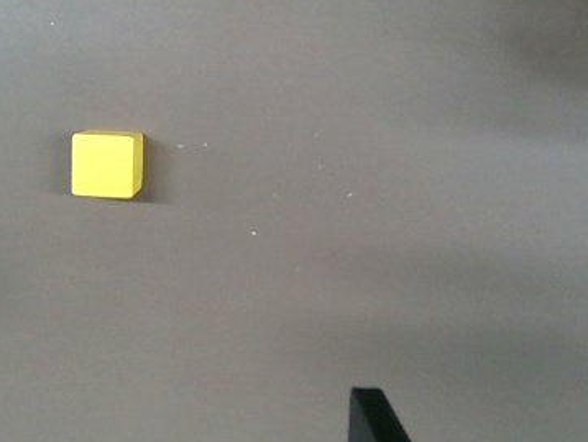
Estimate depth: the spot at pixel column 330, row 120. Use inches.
about 21.3 in
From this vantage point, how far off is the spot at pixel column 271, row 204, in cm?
about 55.4 cm
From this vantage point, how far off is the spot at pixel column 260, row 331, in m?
about 0.577 m
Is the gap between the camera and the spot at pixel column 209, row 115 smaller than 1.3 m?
yes
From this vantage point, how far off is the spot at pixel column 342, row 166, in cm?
about 55.2 cm
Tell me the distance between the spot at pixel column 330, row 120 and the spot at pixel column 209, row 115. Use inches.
about 4.1 in
